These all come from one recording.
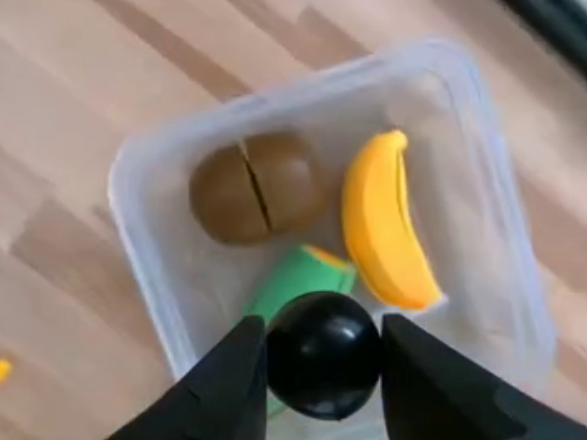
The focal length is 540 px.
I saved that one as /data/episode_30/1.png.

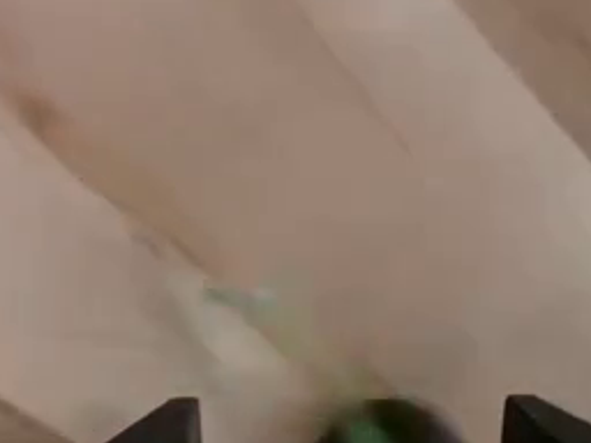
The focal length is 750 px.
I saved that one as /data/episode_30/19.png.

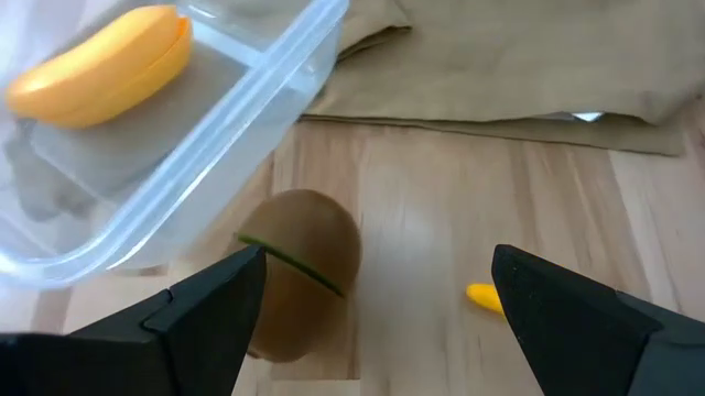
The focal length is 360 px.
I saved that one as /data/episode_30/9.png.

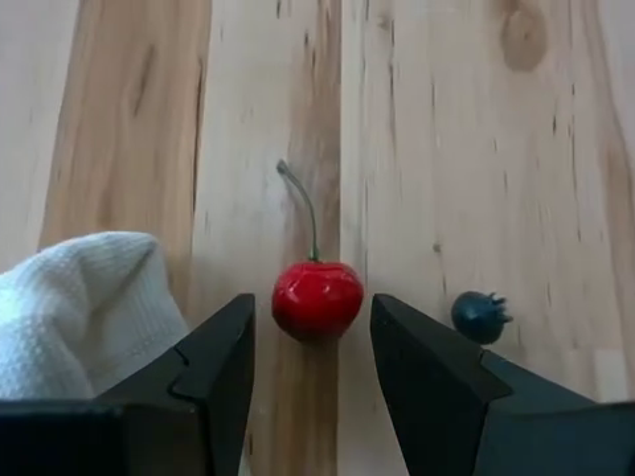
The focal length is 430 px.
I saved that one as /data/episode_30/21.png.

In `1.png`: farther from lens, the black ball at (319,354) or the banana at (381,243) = banana
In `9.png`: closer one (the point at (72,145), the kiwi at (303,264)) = kiwi at (303,264)
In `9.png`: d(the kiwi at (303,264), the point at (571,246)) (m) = 0.128
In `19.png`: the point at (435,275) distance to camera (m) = 0.115
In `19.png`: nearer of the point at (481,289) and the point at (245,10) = point at (245,10)
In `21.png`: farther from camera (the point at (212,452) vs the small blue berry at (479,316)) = small blue berry at (479,316)
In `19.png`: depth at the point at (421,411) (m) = 0.123
